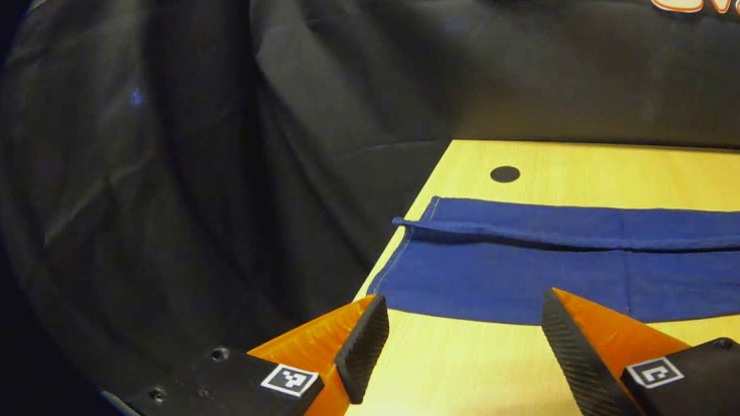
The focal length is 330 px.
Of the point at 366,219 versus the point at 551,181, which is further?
the point at 366,219

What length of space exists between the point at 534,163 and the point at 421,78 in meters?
0.273

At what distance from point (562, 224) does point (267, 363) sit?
1.338ft

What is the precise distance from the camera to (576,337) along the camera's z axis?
90mm

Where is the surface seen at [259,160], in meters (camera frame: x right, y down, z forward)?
(-0.261, -0.112, 0.707)

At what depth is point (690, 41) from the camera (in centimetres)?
24.6

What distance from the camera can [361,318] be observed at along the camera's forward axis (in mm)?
128

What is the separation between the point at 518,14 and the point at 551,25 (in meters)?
0.058

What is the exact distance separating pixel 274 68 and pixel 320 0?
7.98 inches

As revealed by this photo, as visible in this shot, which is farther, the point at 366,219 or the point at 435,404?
the point at 366,219

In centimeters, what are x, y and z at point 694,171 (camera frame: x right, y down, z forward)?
(55.6, -5.1, 34.1)

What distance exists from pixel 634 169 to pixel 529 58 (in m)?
0.291

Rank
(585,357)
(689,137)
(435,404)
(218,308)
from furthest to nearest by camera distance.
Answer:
(218,308) → (689,137) → (435,404) → (585,357)

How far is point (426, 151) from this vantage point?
2.123ft

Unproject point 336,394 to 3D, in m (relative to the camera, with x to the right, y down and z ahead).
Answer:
(-0.015, 0.065, 0.084)

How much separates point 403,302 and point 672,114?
58.4cm

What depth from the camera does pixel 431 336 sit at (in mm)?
312

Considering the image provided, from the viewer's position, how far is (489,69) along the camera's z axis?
469mm

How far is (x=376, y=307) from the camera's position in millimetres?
140

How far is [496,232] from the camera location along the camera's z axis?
376mm

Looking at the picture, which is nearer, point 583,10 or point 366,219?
point 583,10

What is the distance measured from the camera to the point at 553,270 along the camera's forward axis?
319 millimetres

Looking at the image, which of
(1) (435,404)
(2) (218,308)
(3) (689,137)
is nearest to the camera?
(1) (435,404)
